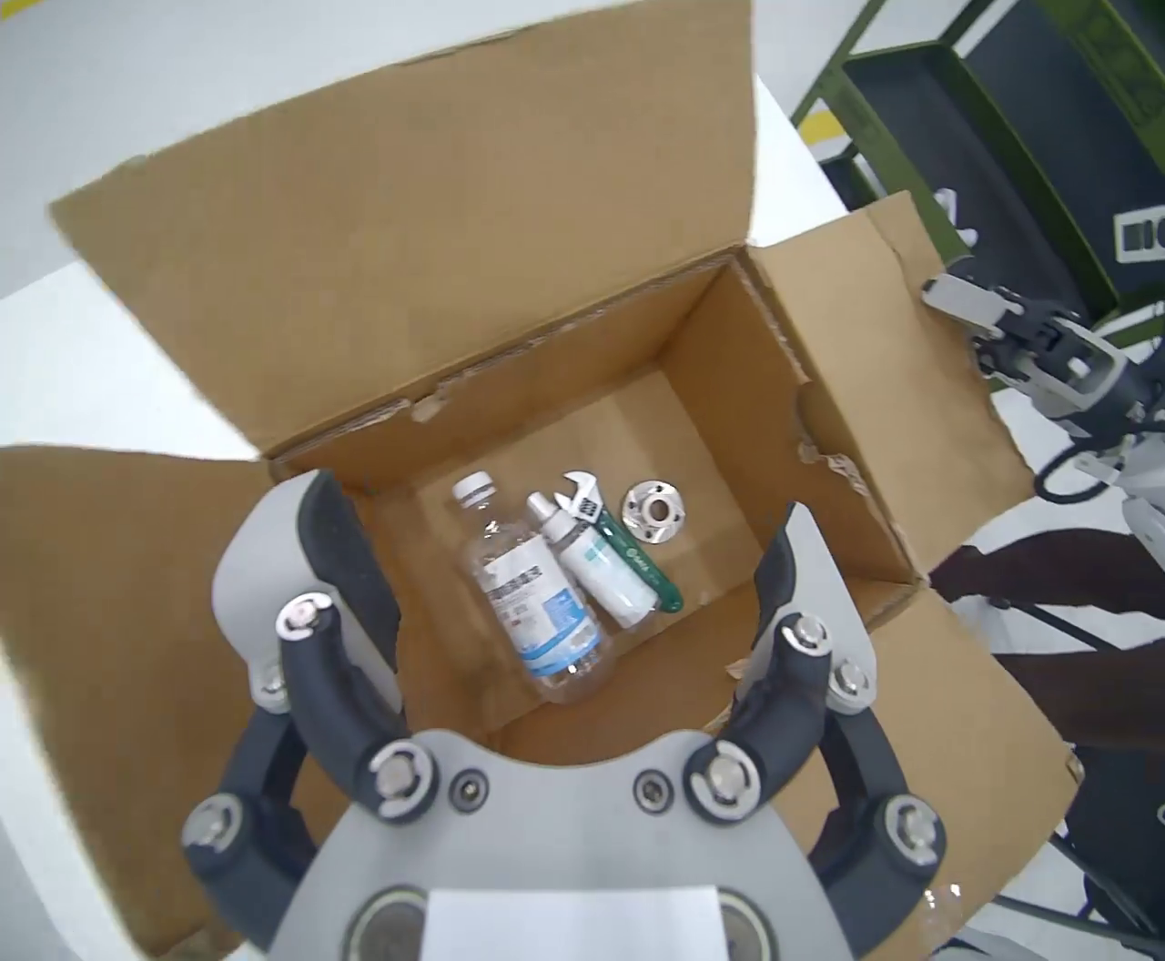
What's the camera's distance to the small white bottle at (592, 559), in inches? Roughly 13.5 in.
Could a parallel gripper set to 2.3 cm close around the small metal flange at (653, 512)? no
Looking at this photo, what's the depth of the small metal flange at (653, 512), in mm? Maybe 389 mm.
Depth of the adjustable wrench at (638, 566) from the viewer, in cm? Looks like 37.8 cm.
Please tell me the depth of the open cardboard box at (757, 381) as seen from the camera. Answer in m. The open cardboard box at (757, 381) sits about 0.307 m away.
